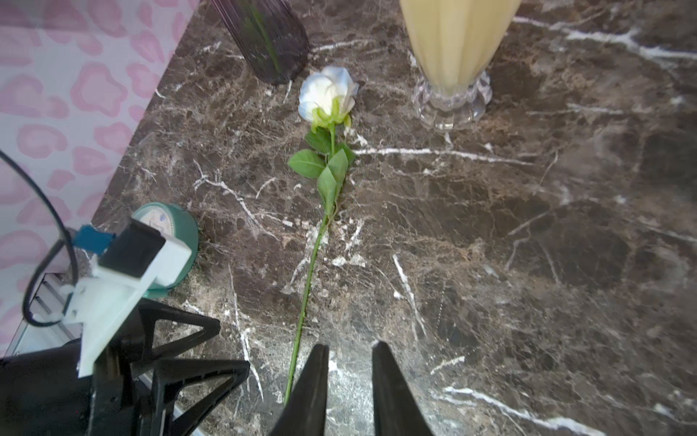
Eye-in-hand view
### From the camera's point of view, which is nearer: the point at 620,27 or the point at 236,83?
the point at 620,27

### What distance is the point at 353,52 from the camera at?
approximately 37.2 cm

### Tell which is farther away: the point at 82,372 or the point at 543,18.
the point at 543,18

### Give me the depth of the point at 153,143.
approximately 47.3 cm

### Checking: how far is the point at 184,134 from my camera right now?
approximately 44.9 cm

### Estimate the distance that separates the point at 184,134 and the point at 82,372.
approximately 39.8 cm

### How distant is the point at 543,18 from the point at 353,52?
approximately 24.0 cm

